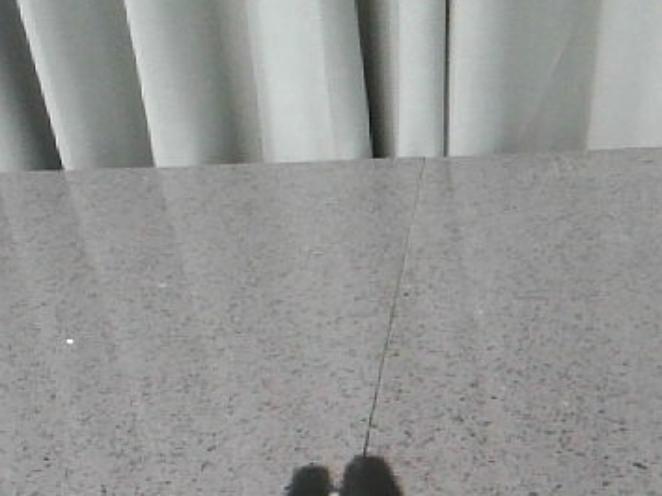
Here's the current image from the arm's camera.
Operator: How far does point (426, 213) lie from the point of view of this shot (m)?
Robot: 0.637 meters
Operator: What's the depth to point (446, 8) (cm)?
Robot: 67.7 centimeters
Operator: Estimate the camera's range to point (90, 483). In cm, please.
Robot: 42.9 centimeters
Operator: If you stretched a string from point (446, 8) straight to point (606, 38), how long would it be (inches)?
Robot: 4.9 inches
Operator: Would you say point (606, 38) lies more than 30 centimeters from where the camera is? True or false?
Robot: true
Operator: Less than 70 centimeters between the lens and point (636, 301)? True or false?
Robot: true
